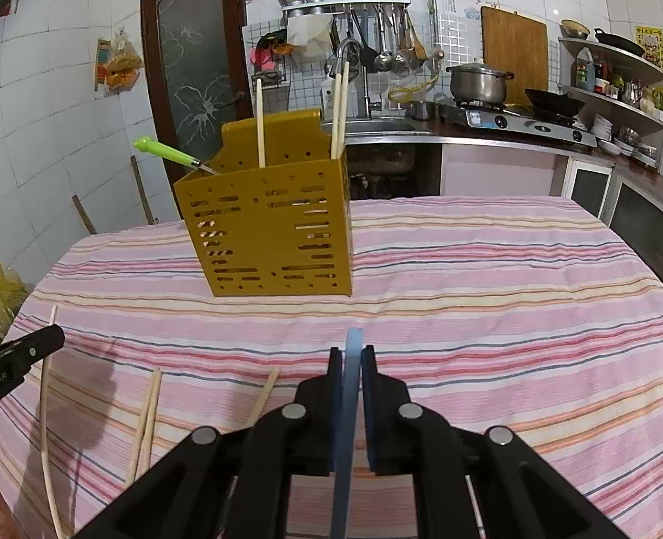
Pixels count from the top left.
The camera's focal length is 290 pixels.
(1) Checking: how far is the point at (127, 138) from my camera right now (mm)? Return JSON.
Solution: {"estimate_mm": 1373}
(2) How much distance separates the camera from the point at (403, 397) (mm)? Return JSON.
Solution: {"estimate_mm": 86}
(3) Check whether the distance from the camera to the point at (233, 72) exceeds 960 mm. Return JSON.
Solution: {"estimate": true}
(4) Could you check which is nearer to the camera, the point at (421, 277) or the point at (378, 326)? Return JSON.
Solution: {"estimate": "point at (378, 326)"}
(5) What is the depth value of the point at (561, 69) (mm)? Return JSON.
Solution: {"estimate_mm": 997}
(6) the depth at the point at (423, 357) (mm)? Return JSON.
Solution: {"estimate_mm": 206}
